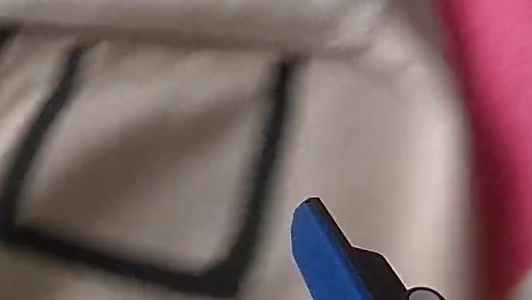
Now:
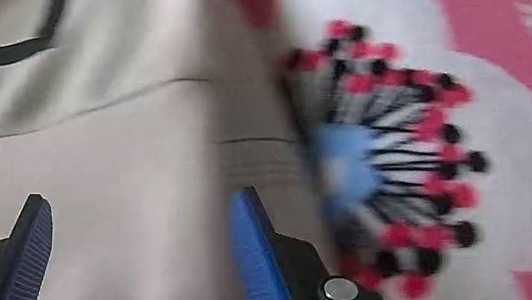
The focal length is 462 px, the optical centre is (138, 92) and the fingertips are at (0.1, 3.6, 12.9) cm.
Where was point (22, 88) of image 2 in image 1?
out of view
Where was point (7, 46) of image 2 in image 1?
[176, 266]
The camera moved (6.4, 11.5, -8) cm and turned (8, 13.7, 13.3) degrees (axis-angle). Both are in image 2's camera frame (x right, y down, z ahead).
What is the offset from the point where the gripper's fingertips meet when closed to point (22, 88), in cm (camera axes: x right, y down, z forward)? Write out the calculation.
Match in image 1: out of view, so can't triangulate
Estimated depth ≈ 21.5 cm
Right of the camera = (x - centre x) × depth / focal length = (22 - 138) × 21.5 / 462 = -5.4 cm
Down from the camera = (y - centre y) × depth / focal length = (88 - 92) × 21.5 / 462 = -0.2 cm
Offset = (right, down, depth) - fingertips = (-5.4, -0.2, 21.5) - (0.1, 3.6, 12.9) = (-5.5, -3.8, 8.6) cm
Between the fingers? no
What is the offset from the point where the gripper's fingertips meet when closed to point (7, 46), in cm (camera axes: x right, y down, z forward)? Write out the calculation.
Match in image 1: (176, 266)
Lens distortion: small
Without the rotation = (176, 266) rotated by (-8, -13.7, -13.3) degrees = (114, 342)
Parallax in y = 342 - 46 = 296 px
Pixels from centre = 342 - 92 = 250 px
Depth = (focal length × move down - pixels from centre × move ahead) / parallax = (462 × 11.5 - 250 × (-8)) / 296 = (5313 - (-2000)) / 296 = 7313 / 296 = 24.7 cm
Right of the camera ≈ -7.3 cm
Down from the camera ≈ -2.5 cm
Offset = (right, down, depth) - fingertips = (-7.3, -2.5, 24.7) - (0.1, 3.6, 12.9) = (-7.4, -6.1, 11.8) cm
Between the fingers? no
